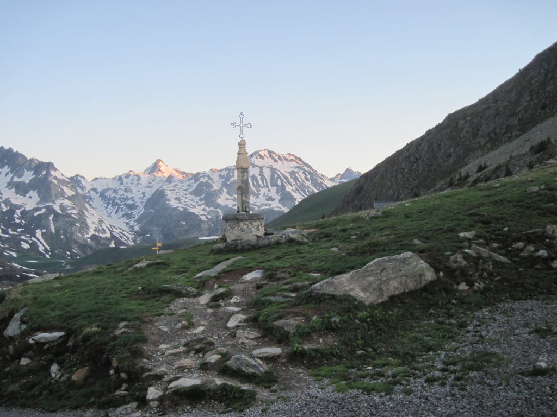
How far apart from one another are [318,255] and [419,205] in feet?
46.9

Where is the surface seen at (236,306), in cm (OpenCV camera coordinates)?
(-200, 472, 2098)

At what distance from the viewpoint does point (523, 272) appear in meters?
20.0

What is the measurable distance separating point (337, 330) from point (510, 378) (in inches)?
240

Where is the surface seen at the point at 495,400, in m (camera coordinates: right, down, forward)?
(5.52, 4.88, 11.07)

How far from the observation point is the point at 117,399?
13547 mm

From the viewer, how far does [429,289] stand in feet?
63.5

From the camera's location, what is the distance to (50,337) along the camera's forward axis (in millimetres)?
18375

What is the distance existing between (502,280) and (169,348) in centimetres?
1468

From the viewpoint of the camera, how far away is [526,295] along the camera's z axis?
18281mm

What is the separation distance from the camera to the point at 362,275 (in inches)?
788

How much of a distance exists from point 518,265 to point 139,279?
2196 cm

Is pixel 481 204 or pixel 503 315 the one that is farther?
pixel 481 204

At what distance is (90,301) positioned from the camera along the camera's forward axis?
2223 centimetres

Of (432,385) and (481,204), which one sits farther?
(481,204)

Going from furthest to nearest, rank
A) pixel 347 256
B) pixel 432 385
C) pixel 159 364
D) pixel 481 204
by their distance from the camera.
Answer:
pixel 481 204 > pixel 347 256 > pixel 159 364 > pixel 432 385

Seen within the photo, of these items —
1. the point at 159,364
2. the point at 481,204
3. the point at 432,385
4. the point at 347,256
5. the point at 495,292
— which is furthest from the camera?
the point at 481,204

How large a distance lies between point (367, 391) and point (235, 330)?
23.0 feet

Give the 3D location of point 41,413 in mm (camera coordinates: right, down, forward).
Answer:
(-7819, 6762, 14359)

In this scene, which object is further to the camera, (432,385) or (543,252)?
(543,252)

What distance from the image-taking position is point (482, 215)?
27219 mm

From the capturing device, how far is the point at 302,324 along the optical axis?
54.4ft

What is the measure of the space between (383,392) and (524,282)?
35.5ft
